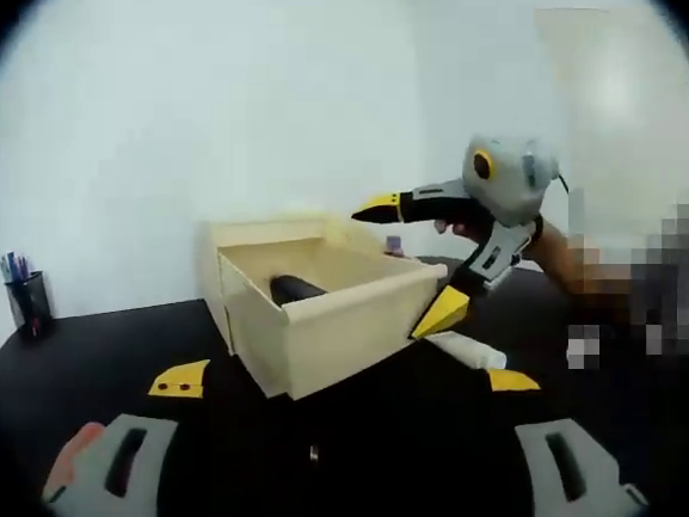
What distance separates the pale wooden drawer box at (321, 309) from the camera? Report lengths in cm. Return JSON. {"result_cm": 11.5}
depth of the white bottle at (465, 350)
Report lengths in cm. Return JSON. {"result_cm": 22.7}
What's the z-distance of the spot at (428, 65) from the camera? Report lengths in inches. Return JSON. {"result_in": 27.5}
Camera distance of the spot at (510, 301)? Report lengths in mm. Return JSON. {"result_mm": 391}
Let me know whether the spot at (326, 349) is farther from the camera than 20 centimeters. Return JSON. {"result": false}
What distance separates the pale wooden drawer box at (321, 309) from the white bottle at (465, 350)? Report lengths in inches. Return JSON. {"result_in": 7.4}
